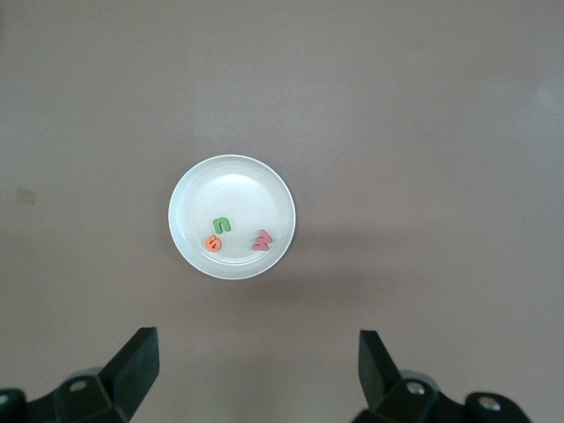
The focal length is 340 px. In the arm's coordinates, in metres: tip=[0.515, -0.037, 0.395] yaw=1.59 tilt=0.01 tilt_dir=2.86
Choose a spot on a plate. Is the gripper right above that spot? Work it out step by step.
Plate: at (232, 211)
Spot straight below the gripper: (274, 222)
Gap right in the image ≈ -0.069 m
Gap up in the image ≈ 0.020 m
Image right, in the arm's axes = (cos(yaw), sin(yaw)) = (cos(1.59), sin(1.59)) = (-0.019, 1.000)
Image up, in the arm's axes = (-sin(yaw), cos(yaw)) = (-1.000, -0.019)
Move = gap right × image right + gap up × image up = -0.069 × (-0.019, 1.000) + 0.020 × (-1.000, -0.019) = (-0.019, -0.069) m
Target = tip + move = (0.515, -0.037) + (-0.019, -0.069) = (0.496, -0.106) m
Distance to move = √((-0.019)² + (-0.069)²) = 0.072 m
Lined up (within 0.02 m)? 0.072 ≥ 0.02, so no
